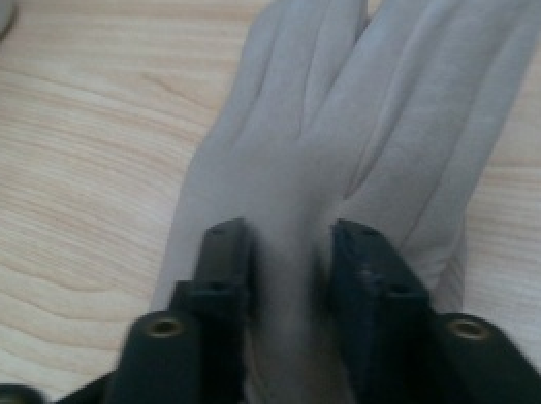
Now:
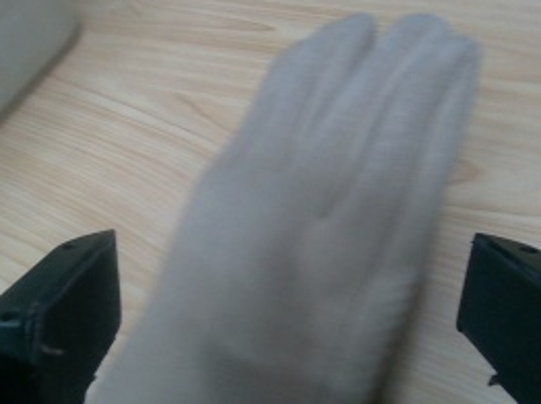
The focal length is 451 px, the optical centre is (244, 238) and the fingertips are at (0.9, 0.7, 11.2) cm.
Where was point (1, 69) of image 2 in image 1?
out of view
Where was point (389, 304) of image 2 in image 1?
[431, 279]
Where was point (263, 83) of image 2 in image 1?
[242, 51]
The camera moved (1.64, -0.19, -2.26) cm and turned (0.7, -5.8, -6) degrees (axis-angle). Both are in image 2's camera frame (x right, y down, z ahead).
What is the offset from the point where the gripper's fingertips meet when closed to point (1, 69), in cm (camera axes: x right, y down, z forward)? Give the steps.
Match in image 1: out of view, so can't triangulate
Depth by eye ≈ 23.3 cm
Right of the camera ≈ -12.7 cm
Down from the camera ≈ -8.9 cm
From the fingertips = (right, down, depth) - fingertips = (-12.7, -8.9, 23.3) - (0.9, 0.7, 11.2) = (-13.6, -9.6, 12.1) cm
Is that point where the fingertips would close? no
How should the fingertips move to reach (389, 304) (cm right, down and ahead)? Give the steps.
Match in image 1: (431, 279)
Lens distortion: small
With the camera's turn undone = (431, 279) rotated by (-0.7, 5.8, 6) degrees = (481, 309)
Disparity in x = 481 - 389 = 92 px
Pixels from centre = 481 - 244 = 237 px
Depth = (focal length × move right - pixels from centre × move ahead) / disparity = (451 × 1.64 - 237 × (-2.26)) / 92 = (739.64 - (-535.62)) / 92 = 1275.26 / 92 = 13.9 cm
Right of the camera = (x - centre x) × depth / focal length = (389 - 244) × 13.9 / 451 = 4.5 cm
Down from the camera = (y - centre y) × depth / focal length = (304 - 238) × 13.9 / 451 = 2.0 cm
From the fingertips = (right, down, depth) - fingertips = (4.5, 2.0, 13.9) - (0.9, 0.7, 11.2) = (3.6, 1.3, 2.7) cm
Is that point where the fingertips would close? no
